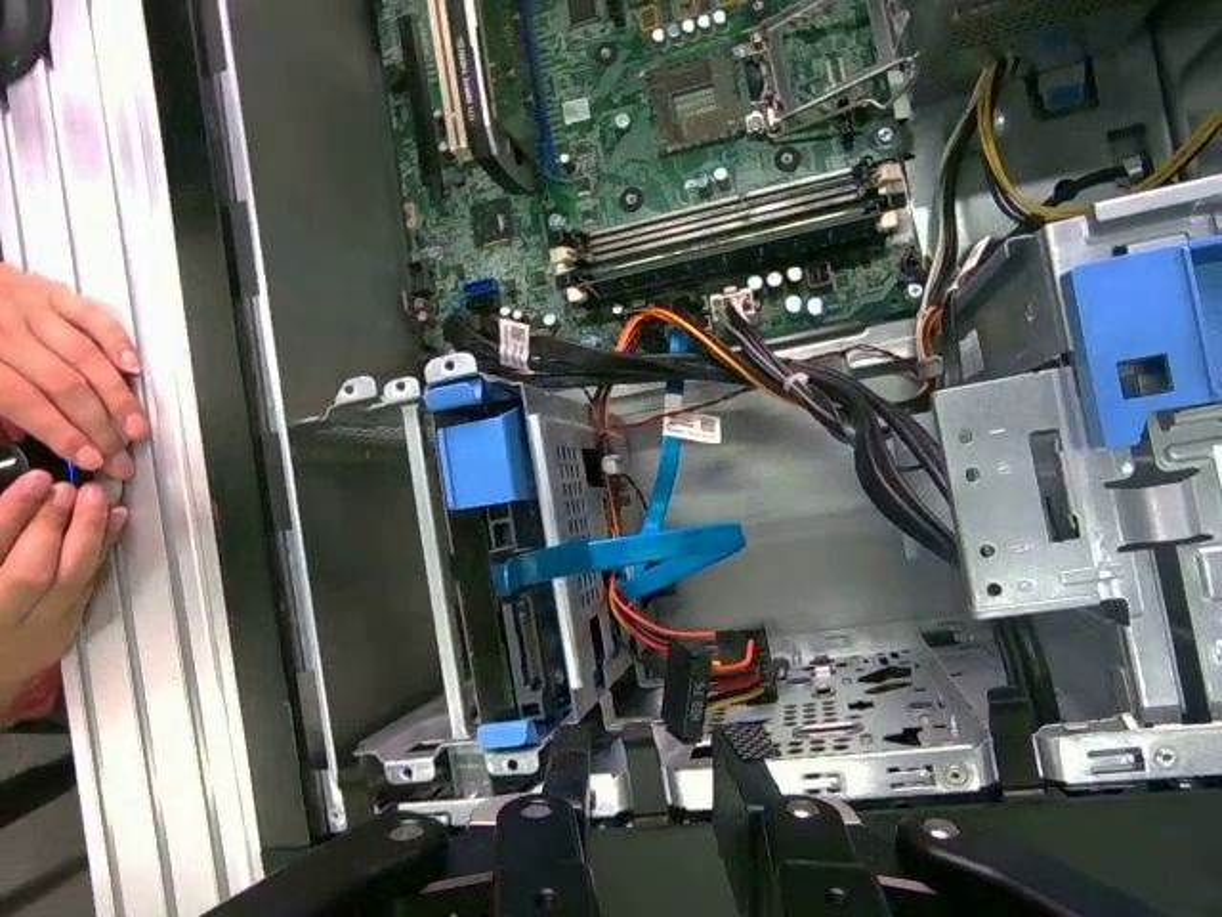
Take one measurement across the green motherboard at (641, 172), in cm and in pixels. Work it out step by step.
Physical size ≈ 24.9 cm
Edges: (401, 172), (902, 172)
Apparent size = 902 - 401 = 501 px
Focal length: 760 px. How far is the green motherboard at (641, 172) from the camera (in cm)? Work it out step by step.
Depth = focal length * physical size / apparent size = 760 * 24.9 / 501 = 37.8 cm
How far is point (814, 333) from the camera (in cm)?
35.1
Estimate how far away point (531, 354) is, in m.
0.310
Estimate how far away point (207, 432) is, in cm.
24.1
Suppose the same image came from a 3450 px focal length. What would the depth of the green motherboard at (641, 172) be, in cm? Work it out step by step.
Depth = focal length * physical size / apparent size = 3450 * 24.9 / 501 = 171.5 cm
